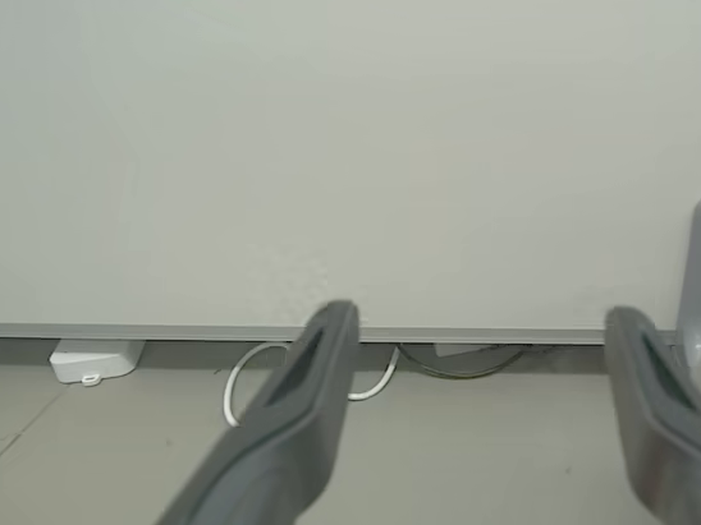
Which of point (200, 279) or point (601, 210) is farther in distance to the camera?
point (200, 279)

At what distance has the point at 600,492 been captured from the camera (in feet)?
1.860

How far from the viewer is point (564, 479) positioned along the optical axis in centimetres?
58.9

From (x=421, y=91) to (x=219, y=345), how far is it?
1.543 ft

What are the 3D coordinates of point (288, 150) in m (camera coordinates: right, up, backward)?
(-0.057, 0.108, -0.636)

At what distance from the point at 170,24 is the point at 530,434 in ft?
1.722

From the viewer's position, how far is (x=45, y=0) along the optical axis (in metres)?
0.620

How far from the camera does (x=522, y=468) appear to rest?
61.1 centimetres

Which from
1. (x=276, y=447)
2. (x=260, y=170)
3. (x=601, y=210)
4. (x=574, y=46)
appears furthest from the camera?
(x=260, y=170)

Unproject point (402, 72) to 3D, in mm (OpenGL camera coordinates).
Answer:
(46, 169, -568)

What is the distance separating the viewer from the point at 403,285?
68.4cm

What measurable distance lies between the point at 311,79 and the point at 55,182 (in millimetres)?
303

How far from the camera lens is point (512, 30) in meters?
0.525

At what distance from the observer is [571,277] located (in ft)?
2.068

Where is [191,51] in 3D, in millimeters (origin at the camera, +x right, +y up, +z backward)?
(-139, 188, -610)

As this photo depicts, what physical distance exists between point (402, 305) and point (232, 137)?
0.242 meters

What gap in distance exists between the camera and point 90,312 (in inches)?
31.70

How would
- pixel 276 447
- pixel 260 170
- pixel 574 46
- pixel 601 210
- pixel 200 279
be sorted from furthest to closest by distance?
pixel 200 279 → pixel 260 170 → pixel 601 210 → pixel 574 46 → pixel 276 447

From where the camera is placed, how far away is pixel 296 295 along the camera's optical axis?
722 millimetres

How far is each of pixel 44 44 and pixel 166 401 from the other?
40.1 centimetres

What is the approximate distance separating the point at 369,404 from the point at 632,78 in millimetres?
449

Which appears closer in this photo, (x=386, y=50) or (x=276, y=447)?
(x=276, y=447)

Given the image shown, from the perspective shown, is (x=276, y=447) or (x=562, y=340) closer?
(x=276, y=447)
